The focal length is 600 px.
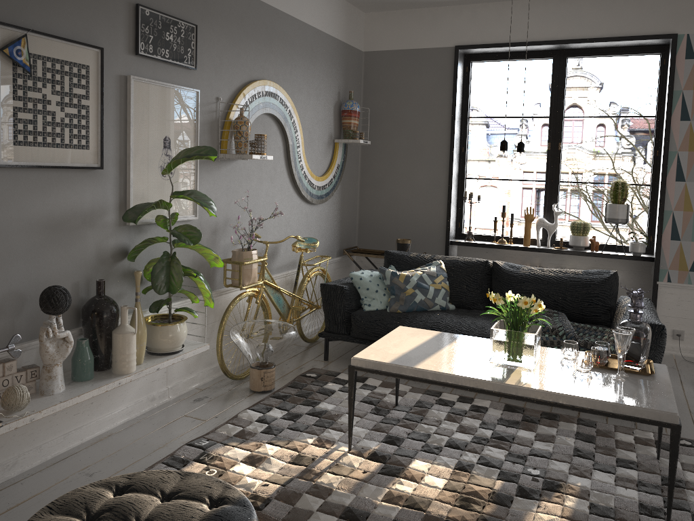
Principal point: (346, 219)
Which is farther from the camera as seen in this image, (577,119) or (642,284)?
(577,119)

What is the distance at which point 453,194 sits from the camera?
575 centimetres

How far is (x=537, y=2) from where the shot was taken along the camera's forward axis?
17.4ft

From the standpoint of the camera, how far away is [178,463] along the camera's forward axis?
9.33 ft

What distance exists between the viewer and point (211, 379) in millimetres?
4020

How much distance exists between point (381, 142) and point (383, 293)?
2.00m

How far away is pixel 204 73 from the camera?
3783 millimetres

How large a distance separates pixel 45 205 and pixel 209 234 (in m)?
1.26

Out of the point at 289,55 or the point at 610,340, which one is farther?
the point at 289,55

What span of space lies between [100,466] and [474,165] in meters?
35.1

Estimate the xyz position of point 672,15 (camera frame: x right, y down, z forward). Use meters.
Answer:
(2.65, -1.65, 4.88)

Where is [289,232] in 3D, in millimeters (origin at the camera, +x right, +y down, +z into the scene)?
(-468, 105, 4899)

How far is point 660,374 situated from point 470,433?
1.02 meters

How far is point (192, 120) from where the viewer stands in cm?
367

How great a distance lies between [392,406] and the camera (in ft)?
11.9

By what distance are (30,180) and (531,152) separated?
3479cm

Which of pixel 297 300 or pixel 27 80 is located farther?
pixel 297 300

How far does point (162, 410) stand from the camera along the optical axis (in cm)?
349

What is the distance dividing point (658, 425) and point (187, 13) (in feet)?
10.7

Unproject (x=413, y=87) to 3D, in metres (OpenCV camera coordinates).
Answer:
(0.65, -1.28, 5.82)

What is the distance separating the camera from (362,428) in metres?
3.31

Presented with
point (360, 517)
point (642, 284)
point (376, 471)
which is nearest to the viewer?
point (360, 517)

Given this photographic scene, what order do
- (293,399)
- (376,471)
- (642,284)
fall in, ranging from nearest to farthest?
(376,471)
(293,399)
(642,284)
